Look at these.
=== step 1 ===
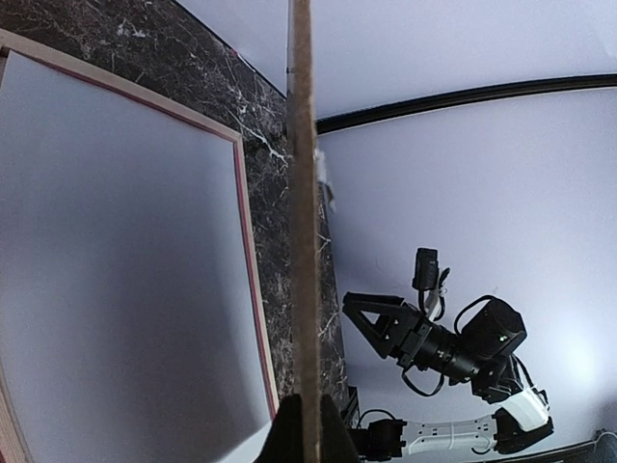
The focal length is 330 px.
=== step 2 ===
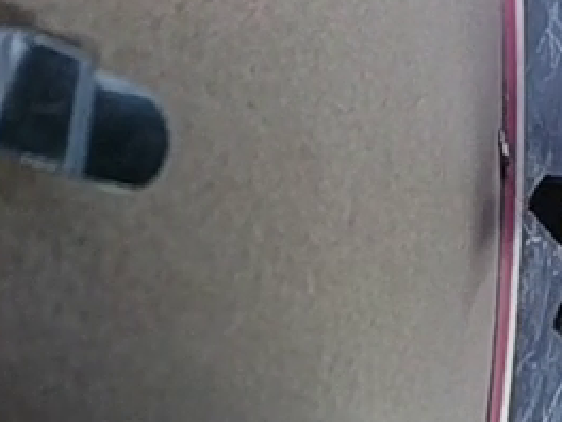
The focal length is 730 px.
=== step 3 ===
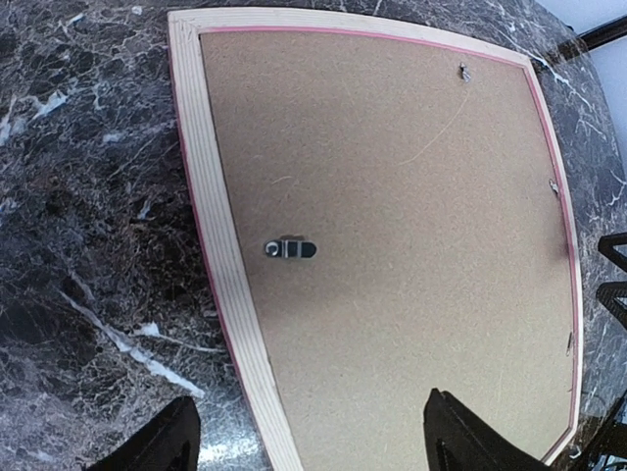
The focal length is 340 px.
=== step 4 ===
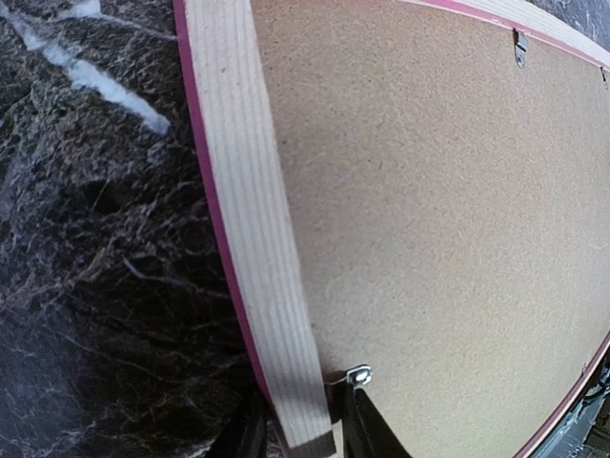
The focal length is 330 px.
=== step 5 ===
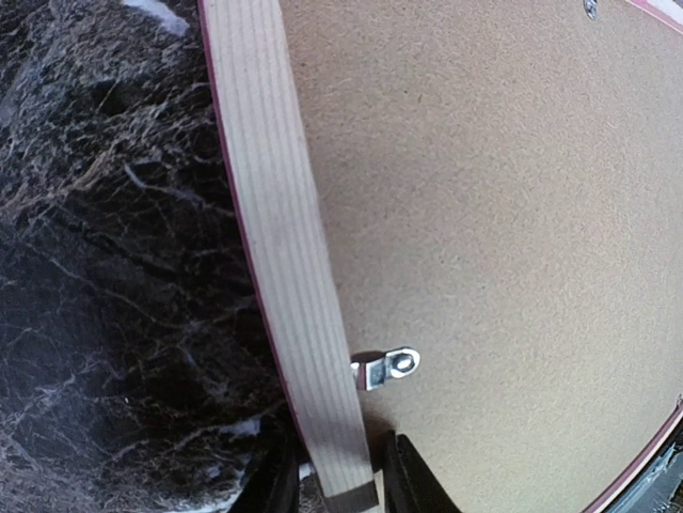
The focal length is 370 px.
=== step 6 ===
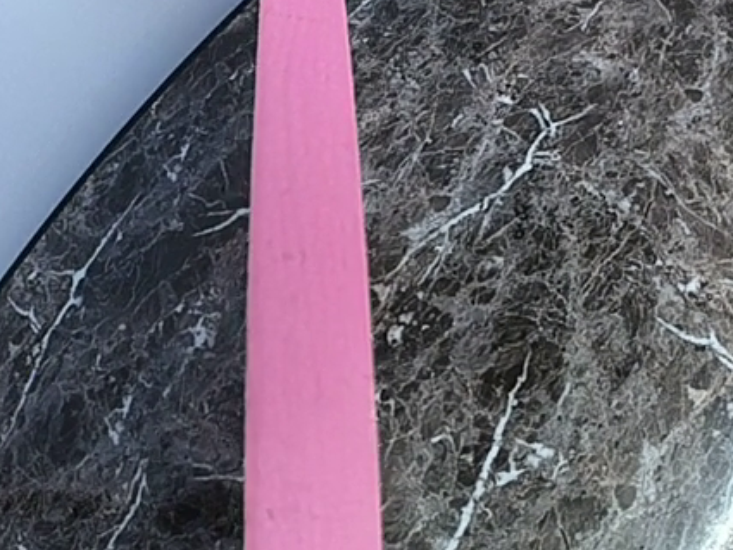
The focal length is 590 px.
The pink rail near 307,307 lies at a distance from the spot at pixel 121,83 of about 58.6 cm.
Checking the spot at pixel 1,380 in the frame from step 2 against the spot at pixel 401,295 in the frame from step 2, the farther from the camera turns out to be the spot at pixel 401,295 in the frame from step 2.
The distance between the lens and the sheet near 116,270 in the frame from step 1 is 23.6 cm.
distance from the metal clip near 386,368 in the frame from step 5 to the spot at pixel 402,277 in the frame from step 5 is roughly 2.5 cm
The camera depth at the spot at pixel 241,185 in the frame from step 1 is 43.7 cm.
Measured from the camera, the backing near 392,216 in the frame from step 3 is 18.3 cm away.
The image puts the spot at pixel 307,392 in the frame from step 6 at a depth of 8.6 cm.
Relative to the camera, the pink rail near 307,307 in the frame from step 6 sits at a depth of 9.2 cm.
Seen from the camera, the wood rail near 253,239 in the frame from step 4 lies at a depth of 7.6 cm.
